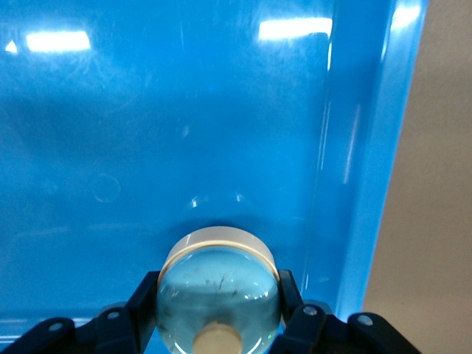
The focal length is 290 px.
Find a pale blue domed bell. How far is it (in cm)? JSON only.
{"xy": [218, 296], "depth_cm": 11.8}
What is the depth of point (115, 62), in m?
0.132
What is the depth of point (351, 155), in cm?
12.9
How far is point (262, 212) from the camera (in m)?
0.159
